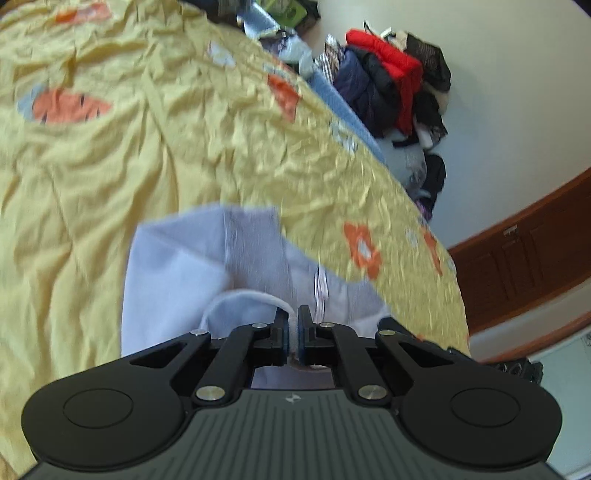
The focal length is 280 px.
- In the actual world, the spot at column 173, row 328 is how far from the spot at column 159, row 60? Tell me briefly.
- roughly 31.6 cm
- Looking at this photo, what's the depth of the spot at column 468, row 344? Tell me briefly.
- It's 66.6 cm away.
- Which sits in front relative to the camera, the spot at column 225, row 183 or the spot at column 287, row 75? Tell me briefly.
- It looks like the spot at column 225, row 183 is nearer.
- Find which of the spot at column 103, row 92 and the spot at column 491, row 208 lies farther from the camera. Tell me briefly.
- The spot at column 491, row 208 is further away.
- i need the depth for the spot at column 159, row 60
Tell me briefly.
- About 25.9 cm from the camera.
